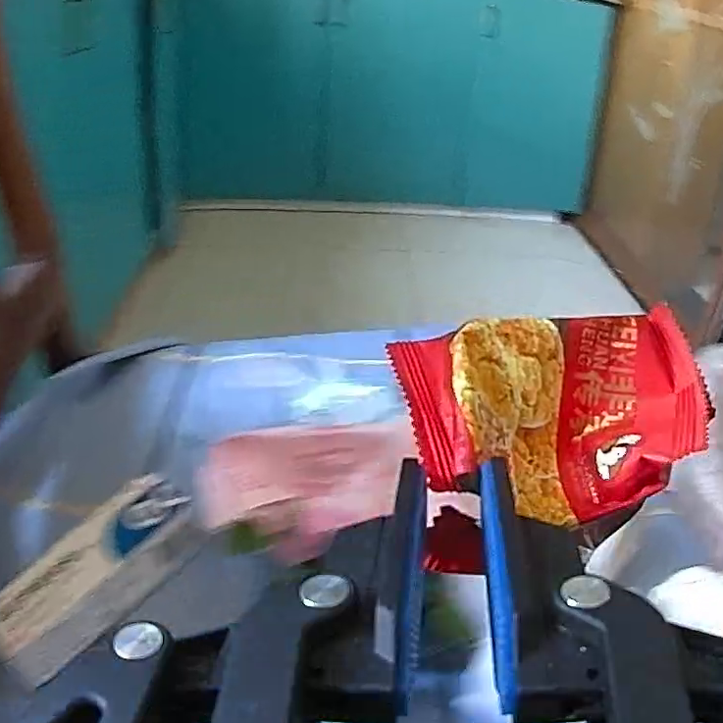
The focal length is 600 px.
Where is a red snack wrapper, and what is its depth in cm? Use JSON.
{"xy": [591, 406], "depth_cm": 12.8}
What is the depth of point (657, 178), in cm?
149.0
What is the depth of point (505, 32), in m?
1.626
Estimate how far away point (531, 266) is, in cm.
168.0
